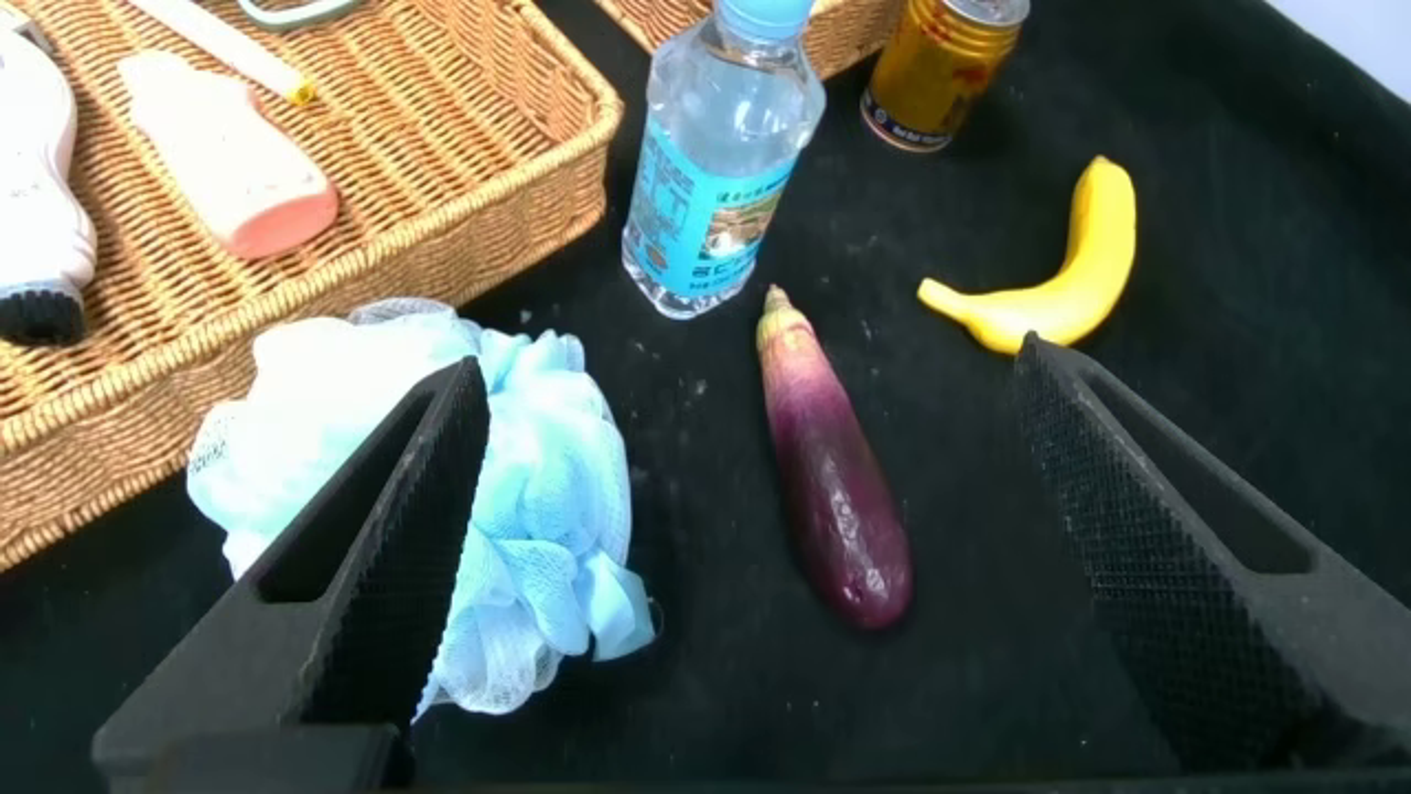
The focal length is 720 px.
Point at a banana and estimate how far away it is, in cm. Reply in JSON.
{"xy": [1099, 256], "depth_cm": 39.7}
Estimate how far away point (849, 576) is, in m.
0.284
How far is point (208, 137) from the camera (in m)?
0.308
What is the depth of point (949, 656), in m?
0.305
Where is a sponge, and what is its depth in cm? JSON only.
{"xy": [530, 530], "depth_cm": 21.1}
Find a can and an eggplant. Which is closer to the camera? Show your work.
Can: at (938, 80), depth ≈ 40.9 cm
Eggplant: at (838, 486), depth ≈ 29.6 cm
Compare the depths: 29.6 < 40.9
Closer: eggplant
